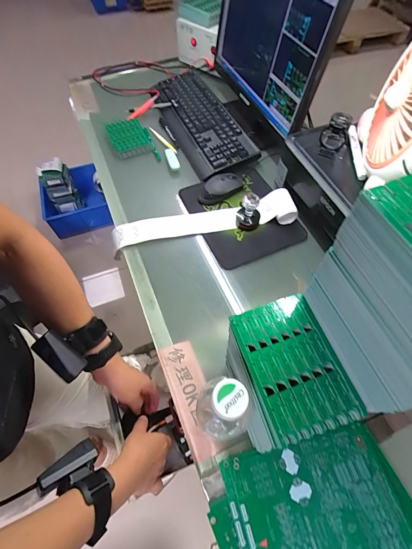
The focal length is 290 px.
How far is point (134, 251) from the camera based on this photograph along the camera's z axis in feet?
1.969

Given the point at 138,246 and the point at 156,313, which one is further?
the point at 138,246

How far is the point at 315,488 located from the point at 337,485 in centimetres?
2.9

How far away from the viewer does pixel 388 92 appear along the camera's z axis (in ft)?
1.415

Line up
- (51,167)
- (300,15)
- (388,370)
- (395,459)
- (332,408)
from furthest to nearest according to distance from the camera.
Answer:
(51,167) → (300,15) → (395,459) → (332,408) → (388,370)

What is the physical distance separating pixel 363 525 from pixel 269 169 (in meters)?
0.695

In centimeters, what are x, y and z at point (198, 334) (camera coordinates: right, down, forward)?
(-1.5, 11.6, 56.1)

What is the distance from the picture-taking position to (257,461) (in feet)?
1.286

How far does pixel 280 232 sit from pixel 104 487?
52.6 centimetres

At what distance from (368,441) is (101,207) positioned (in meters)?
1.521

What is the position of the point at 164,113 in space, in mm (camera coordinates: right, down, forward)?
(-118, -462, 825)

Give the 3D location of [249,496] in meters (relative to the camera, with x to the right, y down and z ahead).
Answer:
(0.057, 0.289, 0.375)

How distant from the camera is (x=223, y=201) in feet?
2.163

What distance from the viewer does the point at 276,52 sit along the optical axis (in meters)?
0.586

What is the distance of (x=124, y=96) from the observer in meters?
0.896

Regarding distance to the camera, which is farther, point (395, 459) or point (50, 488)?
point (395, 459)

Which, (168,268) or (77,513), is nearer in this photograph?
(77,513)

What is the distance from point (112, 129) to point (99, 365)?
2.103ft

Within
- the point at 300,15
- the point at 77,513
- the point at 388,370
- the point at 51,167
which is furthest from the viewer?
the point at 51,167

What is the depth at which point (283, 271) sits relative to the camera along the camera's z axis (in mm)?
598

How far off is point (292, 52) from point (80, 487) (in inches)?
29.49

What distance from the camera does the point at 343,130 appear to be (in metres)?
0.531

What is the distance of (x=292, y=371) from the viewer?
27.9cm
